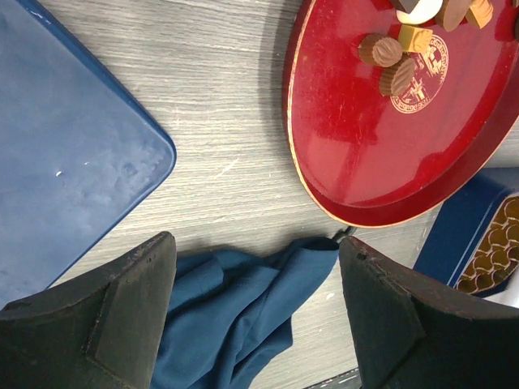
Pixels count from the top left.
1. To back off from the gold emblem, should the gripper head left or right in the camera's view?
Left.
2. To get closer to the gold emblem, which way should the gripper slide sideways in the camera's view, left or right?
Right.
